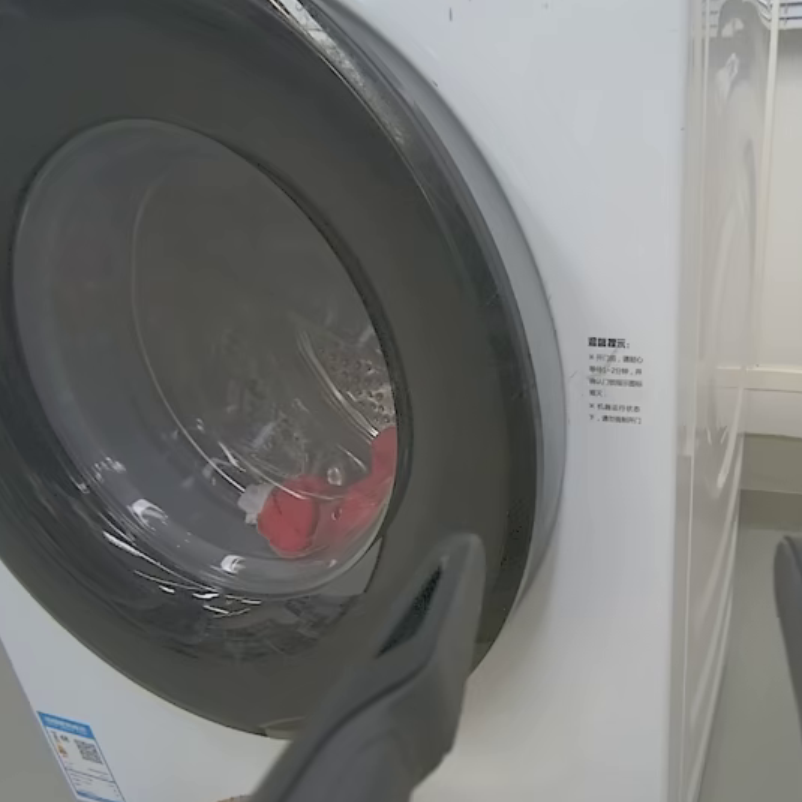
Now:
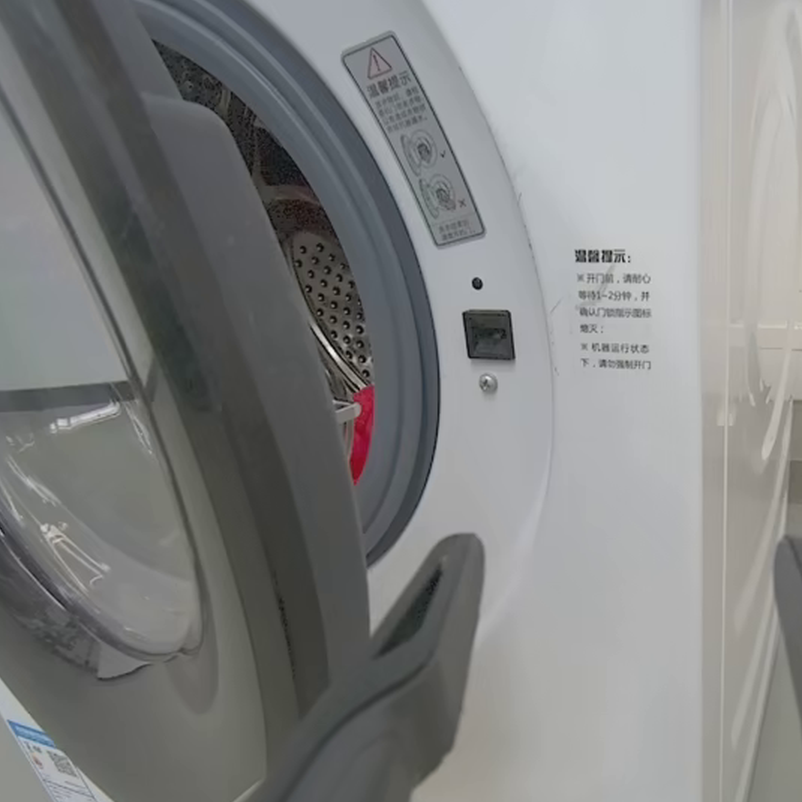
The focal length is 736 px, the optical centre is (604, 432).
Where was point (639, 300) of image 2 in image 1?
[634, 374]
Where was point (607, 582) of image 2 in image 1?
[599, 585]
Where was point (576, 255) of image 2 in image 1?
[589, 340]
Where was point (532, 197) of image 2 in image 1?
[556, 295]
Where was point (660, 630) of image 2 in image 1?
[639, 623]
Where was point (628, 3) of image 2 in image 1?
[633, 169]
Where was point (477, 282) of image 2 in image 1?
hidden
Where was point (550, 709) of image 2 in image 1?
[547, 690]
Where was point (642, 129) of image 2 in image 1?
[639, 254]
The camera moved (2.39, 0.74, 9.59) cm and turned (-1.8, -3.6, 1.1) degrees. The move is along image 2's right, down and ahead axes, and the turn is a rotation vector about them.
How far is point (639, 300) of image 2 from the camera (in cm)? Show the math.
In image 1: (634, 374)
Lens distortion: small
Corrected for the turn = (634, 374) rotated by (1.8, 3.6, -1.1) degrees = (679, 349)
Shift in y = 349 - 300 = 49 px
Pixels from centre = 349 - 432 = -83 px
Depth = (focal length * move down - pixels from centre * move ahead) / shift = (736 * 0.74 - (-83) * 9.59) / 49 = (544.64 - (-795.97)) / 49 = 1340.61 / 49 = 27.4 cm
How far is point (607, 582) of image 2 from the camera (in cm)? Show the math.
In image 1: (599, 585)
Lens distortion: small
Corrected for the turn = (599, 585) rotated by (1.8, 3.6, -1.1) degrees = (648, 561)
Shift in x = 648 - 607 = 41 px
Pixels from centre = 648 - 604 = 44 px
Depth = (focal length * move right - pixels from centre * move ahead) / shift = (736 * 2.39 - 44 * 9.59) / 41 = (1759.04 - 421.96) / 41 = 1337.08 / 41 = 32.6 cm
